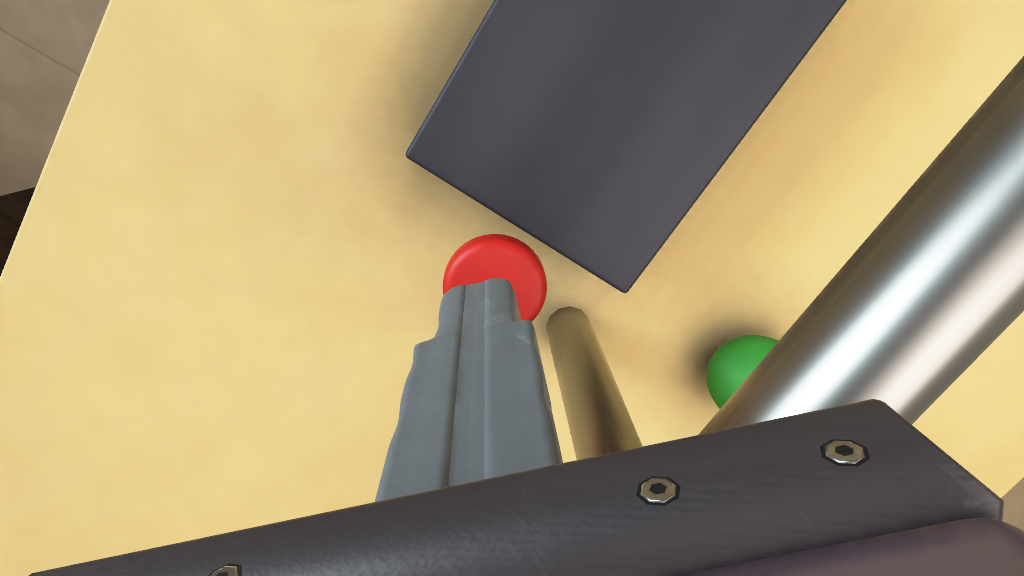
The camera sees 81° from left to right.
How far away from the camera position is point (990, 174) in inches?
4.50

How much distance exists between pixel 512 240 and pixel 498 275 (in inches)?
0.55

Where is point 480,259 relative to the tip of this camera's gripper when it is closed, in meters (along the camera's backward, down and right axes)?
(-0.035, -0.020, -0.003)

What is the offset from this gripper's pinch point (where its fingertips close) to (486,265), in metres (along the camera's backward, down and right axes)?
(-0.036, -0.018, -0.001)

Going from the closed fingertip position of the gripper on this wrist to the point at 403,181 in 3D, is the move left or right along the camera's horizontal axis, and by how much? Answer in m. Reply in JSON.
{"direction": "left", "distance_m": 0.044}

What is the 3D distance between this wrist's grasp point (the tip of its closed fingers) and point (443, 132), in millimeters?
85

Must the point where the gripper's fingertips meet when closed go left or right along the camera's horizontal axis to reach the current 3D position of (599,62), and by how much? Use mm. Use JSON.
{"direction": "right", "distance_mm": 42}

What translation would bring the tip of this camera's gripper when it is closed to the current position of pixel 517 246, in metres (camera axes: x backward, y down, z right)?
(-0.036, -0.025, 0.011)

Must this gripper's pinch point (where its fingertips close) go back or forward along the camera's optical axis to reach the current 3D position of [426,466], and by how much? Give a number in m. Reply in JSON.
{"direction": "back", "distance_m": 0.088}

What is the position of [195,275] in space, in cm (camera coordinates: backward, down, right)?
(-29.8, -0.6, -15.8)

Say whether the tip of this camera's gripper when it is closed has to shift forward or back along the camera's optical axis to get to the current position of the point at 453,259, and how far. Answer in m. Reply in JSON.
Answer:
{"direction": "forward", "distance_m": 0.037}

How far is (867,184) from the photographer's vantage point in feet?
0.97

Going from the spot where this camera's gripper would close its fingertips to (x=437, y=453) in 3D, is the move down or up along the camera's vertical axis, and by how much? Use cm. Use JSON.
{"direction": "down", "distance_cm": 1.8}

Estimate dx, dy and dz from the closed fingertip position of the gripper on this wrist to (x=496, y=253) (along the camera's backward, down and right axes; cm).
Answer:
(-3.5, -2.2, 0.3)

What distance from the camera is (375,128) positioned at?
278 millimetres

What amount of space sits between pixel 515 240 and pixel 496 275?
15 millimetres

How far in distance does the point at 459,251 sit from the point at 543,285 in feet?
0.11

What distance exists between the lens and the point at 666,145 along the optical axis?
0.24 metres

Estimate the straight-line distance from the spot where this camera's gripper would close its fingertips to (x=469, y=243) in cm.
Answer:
4.6

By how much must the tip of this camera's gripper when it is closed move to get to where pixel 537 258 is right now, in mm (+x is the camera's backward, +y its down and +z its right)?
(-40, -20, 18)
